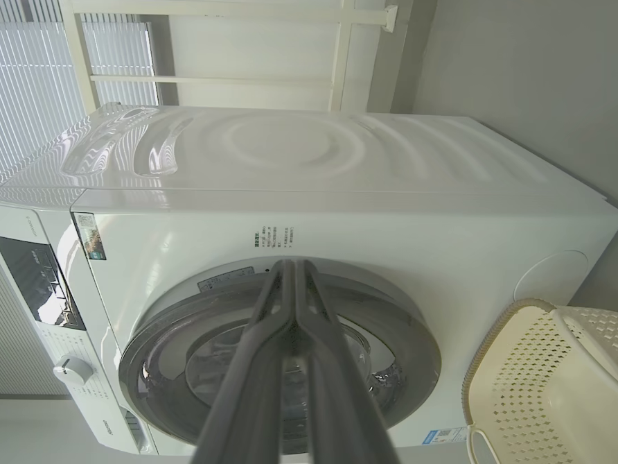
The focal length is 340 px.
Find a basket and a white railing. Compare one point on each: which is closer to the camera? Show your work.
Basket: pixel (585, 395), depth ≈ 50.3 cm
White railing: pixel (345, 15), depth ≈ 107.5 cm
Comparison: 50.3 < 107.5
Answer: basket
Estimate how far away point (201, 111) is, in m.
0.715
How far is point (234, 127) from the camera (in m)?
0.633
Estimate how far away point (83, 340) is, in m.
0.506
